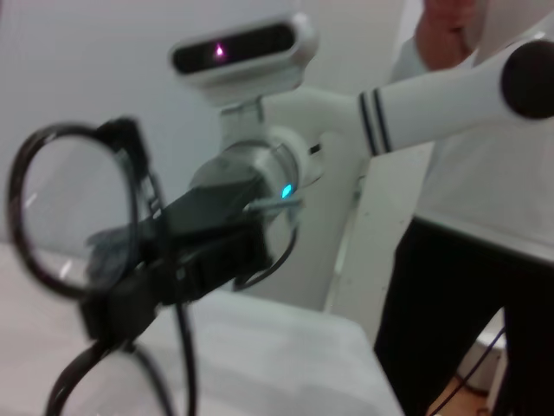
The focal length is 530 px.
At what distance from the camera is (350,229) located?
1787 mm

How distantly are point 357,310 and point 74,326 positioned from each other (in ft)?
4.571

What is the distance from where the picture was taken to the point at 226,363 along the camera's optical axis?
54.3 centimetres

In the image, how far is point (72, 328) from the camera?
543 millimetres

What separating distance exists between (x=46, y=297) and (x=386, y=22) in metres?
1.520

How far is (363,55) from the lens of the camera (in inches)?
70.68

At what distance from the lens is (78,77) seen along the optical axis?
0.740 m

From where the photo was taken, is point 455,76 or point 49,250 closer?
point 455,76

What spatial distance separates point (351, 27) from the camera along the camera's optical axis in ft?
5.810

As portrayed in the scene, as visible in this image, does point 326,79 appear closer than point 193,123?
No

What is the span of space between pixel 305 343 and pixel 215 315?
0.119 metres

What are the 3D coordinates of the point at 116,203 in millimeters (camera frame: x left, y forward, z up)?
(226, 772, 11)

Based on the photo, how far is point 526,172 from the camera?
80.8 cm

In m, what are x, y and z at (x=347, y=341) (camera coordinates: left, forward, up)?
(-0.099, 0.691, -0.170)

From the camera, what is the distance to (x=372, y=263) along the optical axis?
1801 mm

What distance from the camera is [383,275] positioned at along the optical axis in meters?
1.802

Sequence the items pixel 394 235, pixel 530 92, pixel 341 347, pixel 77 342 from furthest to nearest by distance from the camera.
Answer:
1. pixel 394 235
2. pixel 341 347
3. pixel 77 342
4. pixel 530 92

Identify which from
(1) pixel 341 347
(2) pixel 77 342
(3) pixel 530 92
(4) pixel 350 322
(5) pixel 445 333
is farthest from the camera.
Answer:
(5) pixel 445 333

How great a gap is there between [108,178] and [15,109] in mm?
158

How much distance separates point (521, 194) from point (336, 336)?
1.224 feet

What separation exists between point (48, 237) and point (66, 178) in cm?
9.2

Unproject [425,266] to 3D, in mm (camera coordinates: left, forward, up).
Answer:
(-272, 936, -99)

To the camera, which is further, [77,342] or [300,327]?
[300,327]
